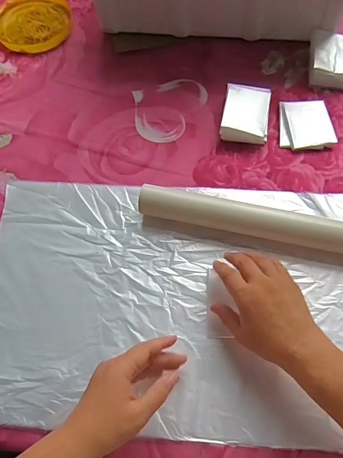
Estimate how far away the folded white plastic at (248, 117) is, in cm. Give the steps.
Endpoints: (247, 85), (242, 143)
Physical span ≈ 8.5 cm
Span in pixels = √((247 - 242)² + (143 - 85)²) = 58 px
Focal length ≈ 330 px
Depth = focal length · physical span / span in pixels = 330 · 8.5 / 58 = 48.4 cm
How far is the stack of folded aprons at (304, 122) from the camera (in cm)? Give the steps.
Endpoints: (279, 136), (337, 137)
Physical span ≈ 8.6 cm
Span in pixels = √((337 - 279)² + (137 - 136)²) = 58 px
Depth = focal length · physical span / span in pixels = 330 · 8.6 / 58 = 48.9 cm
